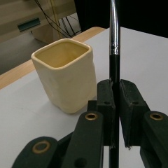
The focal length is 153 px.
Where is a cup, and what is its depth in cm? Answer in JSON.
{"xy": [65, 75], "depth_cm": 22.1}
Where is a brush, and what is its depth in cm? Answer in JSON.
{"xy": [114, 34], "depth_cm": 8.8}
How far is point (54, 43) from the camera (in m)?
0.27
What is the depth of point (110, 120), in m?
0.07
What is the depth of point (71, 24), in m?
2.06
